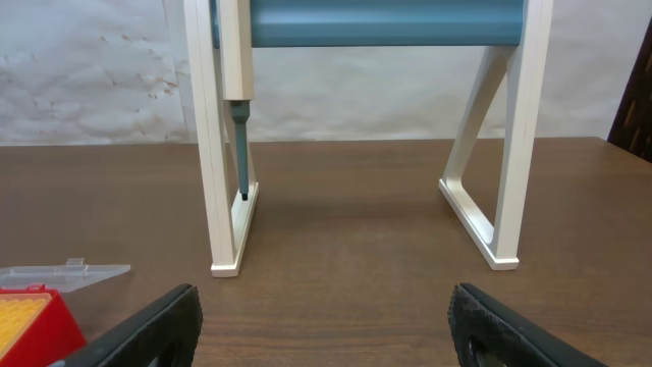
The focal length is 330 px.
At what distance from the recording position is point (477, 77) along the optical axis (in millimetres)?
352

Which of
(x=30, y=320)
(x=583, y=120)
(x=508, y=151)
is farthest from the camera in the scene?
(x=583, y=120)

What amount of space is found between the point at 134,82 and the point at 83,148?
0.539ft

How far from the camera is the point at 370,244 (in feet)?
1.25

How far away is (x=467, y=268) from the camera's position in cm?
34.6

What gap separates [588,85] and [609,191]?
266mm

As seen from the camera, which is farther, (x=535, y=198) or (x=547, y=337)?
(x=535, y=198)

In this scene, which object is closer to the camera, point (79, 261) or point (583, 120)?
point (79, 261)

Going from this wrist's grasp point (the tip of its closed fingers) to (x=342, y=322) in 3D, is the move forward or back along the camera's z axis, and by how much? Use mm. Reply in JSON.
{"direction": "forward", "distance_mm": 193}

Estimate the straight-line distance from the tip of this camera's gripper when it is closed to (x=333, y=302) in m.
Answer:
0.23

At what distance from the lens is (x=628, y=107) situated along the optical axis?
2.130ft

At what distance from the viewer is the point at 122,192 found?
481 mm

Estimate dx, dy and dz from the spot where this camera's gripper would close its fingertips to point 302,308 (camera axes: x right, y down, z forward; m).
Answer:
(-0.020, 0.078, 0.207)

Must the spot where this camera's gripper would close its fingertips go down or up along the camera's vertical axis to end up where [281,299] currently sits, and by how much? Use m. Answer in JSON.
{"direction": "down", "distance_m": 0.072}

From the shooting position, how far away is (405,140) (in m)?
0.64

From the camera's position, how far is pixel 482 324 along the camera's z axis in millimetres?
90

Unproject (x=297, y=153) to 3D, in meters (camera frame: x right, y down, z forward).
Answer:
(-0.046, -0.056, 0.591)

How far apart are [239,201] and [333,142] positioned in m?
0.26

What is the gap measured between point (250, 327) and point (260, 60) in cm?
44.1

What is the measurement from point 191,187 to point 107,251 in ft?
0.48

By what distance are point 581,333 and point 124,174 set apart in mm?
601

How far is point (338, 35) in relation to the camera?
274 mm

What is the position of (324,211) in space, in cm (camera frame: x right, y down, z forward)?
(0.1, 3.4, 43.6)

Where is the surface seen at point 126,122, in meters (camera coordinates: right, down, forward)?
(-0.362, -0.115, 0.609)

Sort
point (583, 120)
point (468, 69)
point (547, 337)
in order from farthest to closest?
point (583, 120) → point (468, 69) → point (547, 337)

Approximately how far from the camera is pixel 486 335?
86 millimetres

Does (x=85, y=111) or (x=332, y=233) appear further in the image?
(x=85, y=111)
